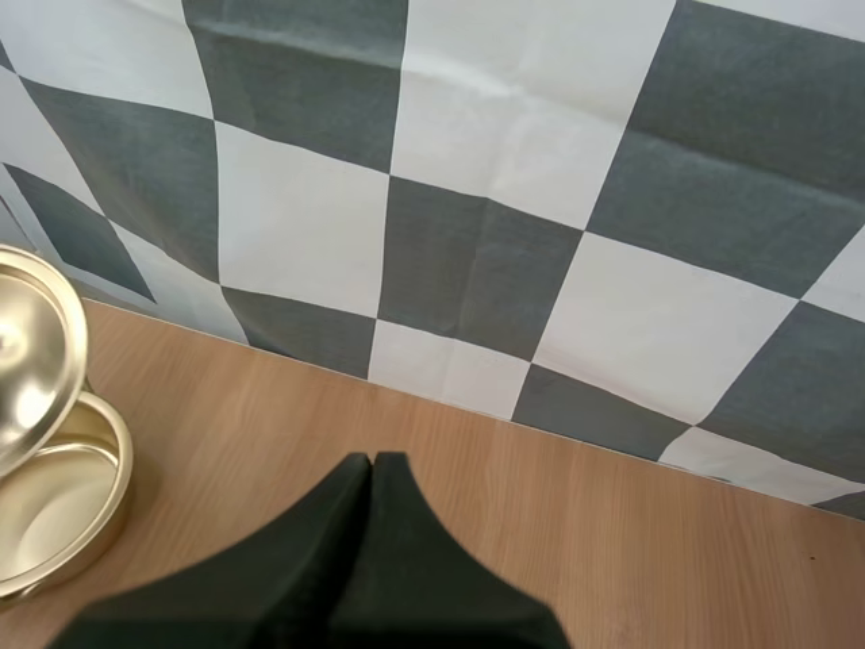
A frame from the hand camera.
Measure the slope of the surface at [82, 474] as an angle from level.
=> About 3 degrees.
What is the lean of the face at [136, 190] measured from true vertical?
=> About 6 degrees.
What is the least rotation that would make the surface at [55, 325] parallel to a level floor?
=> About 36 degrees.
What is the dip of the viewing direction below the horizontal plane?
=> About 51 degrees.
